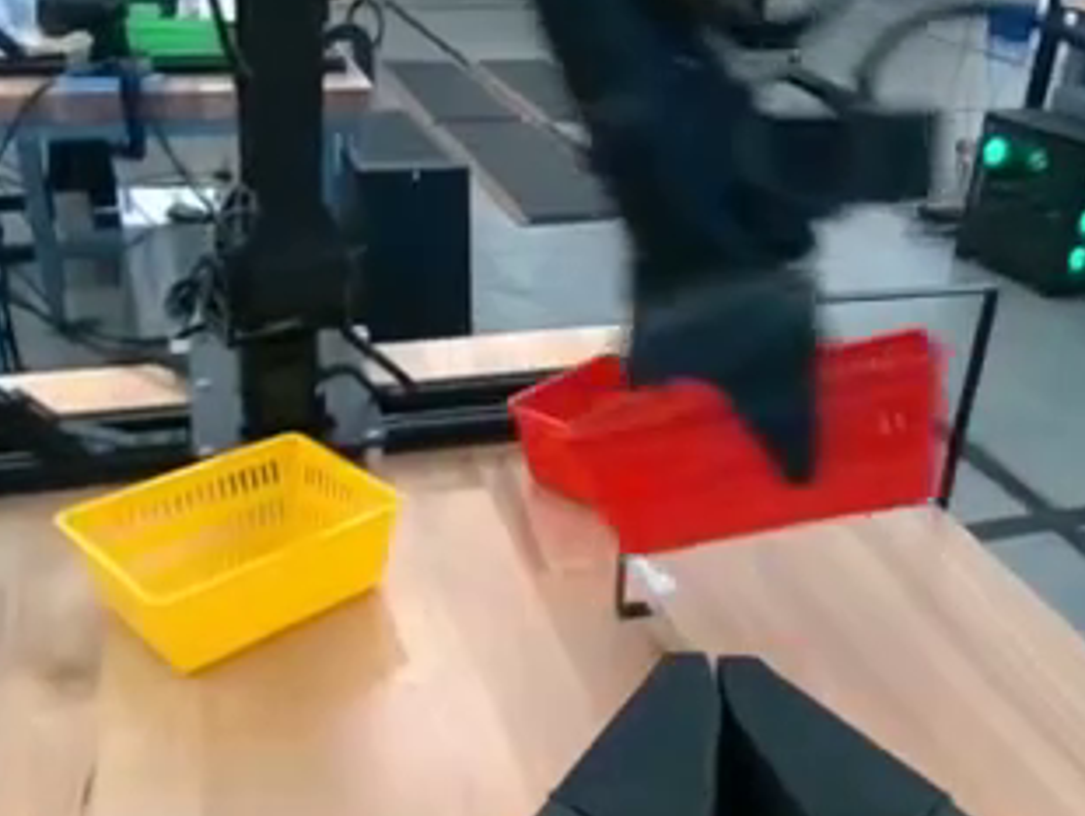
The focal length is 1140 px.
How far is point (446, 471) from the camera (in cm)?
78.0
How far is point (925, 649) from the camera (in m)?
0.553
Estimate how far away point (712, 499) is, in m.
0.468
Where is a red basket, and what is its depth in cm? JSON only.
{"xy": [680, 457], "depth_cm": 45.9}
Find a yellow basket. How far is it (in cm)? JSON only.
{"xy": [267, 499], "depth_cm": 68.1}
